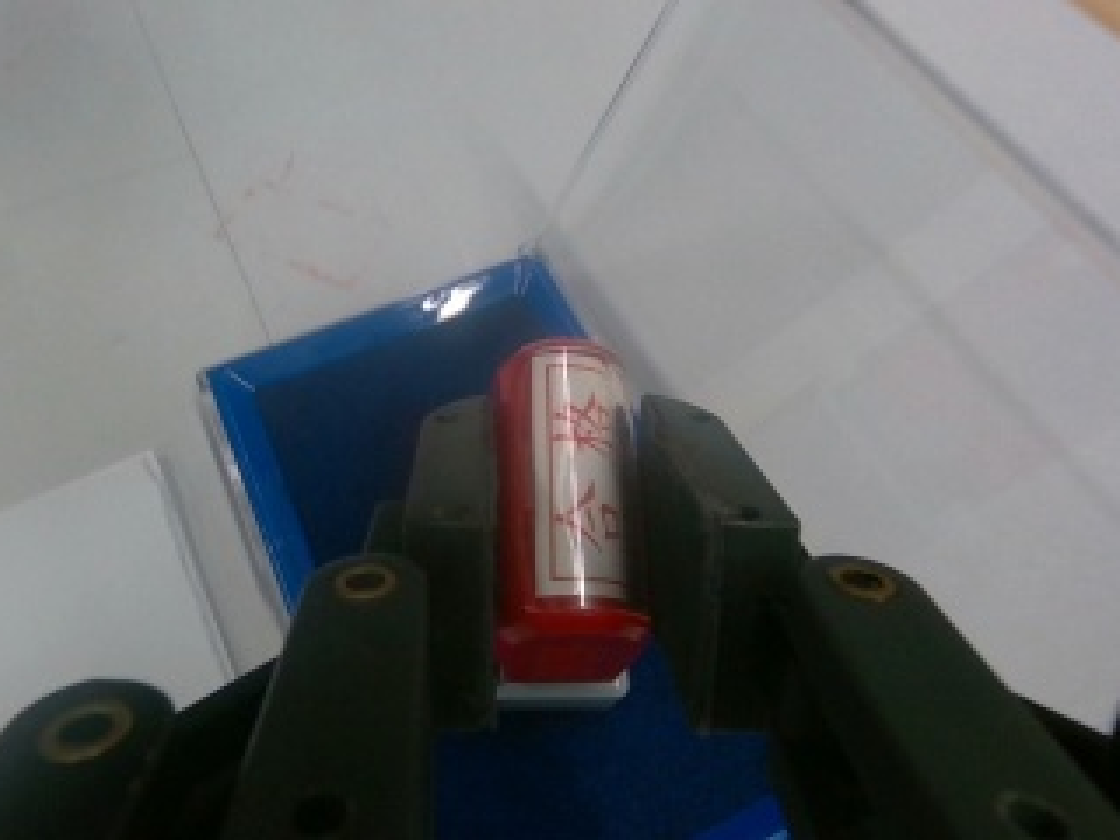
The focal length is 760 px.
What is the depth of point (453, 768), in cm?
13.4
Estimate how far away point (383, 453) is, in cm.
16.2
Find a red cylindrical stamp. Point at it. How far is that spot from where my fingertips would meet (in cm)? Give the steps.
Where the fingertips would meet: pixel (559, 463), depth: about 11.2 cm
Red cylindrical stamp: pixel (575, 624), depth: about 8.7 cm
Ahead = object depth - fingertip depth = 8.7 - 11.2 = -2.5 cm
Right of the fingertips: about 0.0 cm
Down from the fingertips: about 1.7 cm
Distance = sqrt(ahead^2 + right^2 + down^2) = sqrt((-2.5)^2 + 0.0^2 + 1.7^2) = 3.0 cm
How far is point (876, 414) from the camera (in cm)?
18.7
